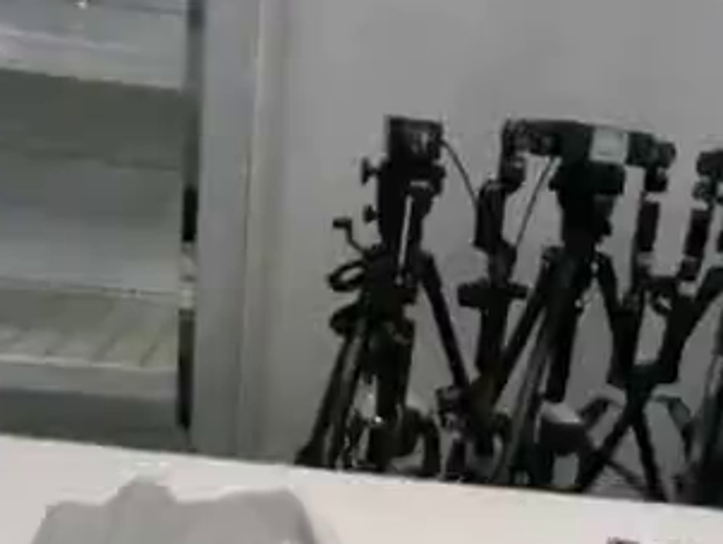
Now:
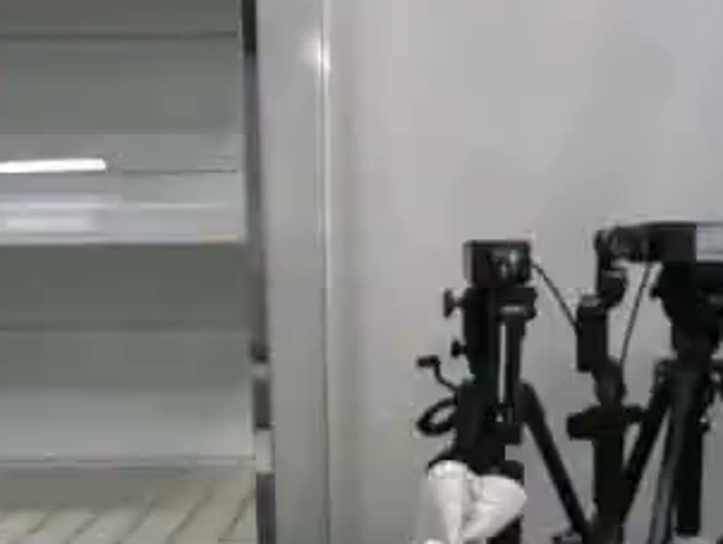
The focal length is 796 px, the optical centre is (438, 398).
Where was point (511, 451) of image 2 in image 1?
[407, 310]
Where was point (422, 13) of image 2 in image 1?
out of view
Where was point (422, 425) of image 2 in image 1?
[332, 280]
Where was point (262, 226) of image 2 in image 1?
[201, 78]
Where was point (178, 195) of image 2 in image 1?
[112, 28]
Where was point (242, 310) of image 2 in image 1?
[170, 153]
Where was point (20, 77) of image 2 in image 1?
out of view
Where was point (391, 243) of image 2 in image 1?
[319, 104]
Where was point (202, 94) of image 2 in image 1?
out of view
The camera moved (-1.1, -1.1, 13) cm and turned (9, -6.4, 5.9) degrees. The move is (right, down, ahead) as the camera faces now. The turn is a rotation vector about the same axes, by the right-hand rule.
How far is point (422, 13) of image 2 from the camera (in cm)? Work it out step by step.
In image 1: out of view, so can't triangulate
Depth ≈ 134.6 cm
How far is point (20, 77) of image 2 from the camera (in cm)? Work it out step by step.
In image 1: out of view, so can't triangulate
Depth ≈ 116.8 cm
